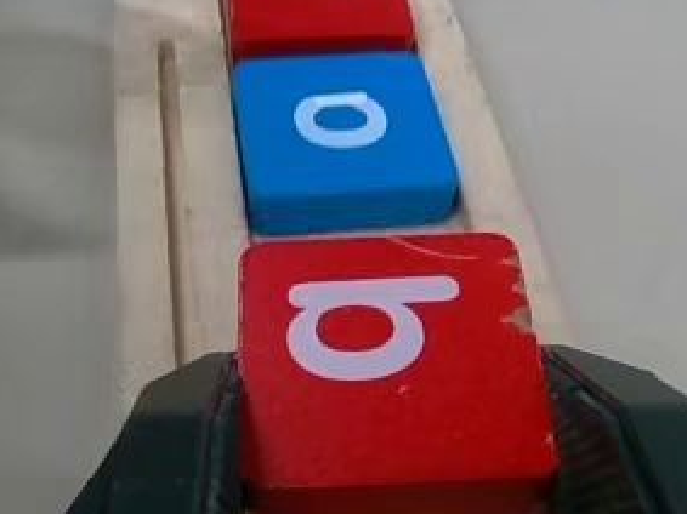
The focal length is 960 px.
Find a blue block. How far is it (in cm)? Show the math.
Pixel: (343, 144)
Endpoints: (240, 150), (443, 132)
Span in pixels = sqrt((443 - 240)**2 + (150 - 132)**2) = 204 px
Actual span ~ 3.1 cm
Distance = focal length * actual span / span in pixels = 960 * 3.1 / 204 = 14.6 cm
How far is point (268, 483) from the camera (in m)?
0.087
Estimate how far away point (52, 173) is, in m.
0.151
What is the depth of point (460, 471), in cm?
8.6
